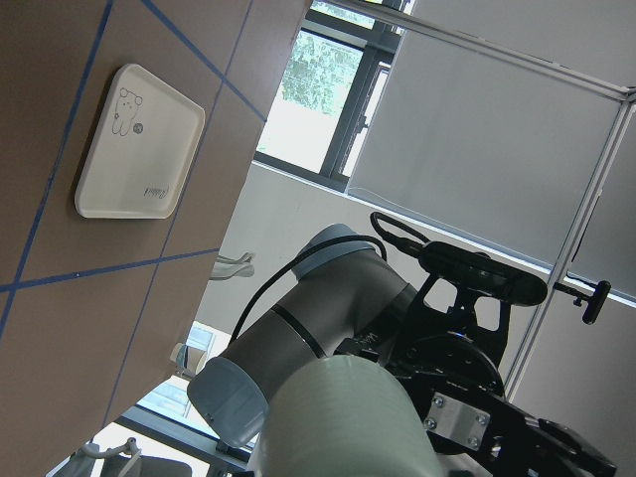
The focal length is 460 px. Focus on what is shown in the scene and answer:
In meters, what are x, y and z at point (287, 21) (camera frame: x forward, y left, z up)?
(1.156, 0.076, 0.550)

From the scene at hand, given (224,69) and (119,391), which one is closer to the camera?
(224,69)

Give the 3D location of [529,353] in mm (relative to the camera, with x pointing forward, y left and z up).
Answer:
(1300, -595, -318)

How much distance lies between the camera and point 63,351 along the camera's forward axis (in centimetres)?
73.9

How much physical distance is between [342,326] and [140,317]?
0.689 meters

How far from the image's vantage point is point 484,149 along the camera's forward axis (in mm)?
2433

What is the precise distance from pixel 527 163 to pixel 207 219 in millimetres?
1897

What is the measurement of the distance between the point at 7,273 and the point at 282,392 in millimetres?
520

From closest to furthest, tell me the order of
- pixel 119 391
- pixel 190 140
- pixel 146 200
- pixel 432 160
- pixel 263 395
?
pixel 263 395
pixel 146 200
pixel 190 140
pixel 119 391
pixel 432 160

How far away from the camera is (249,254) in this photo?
167.8cm

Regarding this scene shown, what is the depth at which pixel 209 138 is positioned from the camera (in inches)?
38.30

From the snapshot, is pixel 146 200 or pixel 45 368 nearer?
pixel 45 368

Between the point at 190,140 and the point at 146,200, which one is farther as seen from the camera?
the point at 190,140

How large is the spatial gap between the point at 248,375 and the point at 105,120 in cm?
41.5

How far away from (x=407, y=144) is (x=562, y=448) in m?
2.369

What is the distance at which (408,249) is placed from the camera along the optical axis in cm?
35.7

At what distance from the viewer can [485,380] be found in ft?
0.998

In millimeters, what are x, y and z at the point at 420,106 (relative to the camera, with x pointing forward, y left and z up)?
(2456, -547, 712)

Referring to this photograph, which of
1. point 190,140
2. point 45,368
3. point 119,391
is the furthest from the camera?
point 119,391

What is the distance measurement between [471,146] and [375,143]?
507mm

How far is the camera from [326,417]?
0.146 meters

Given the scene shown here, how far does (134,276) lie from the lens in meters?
0.882

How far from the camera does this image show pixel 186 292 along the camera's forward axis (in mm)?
1209
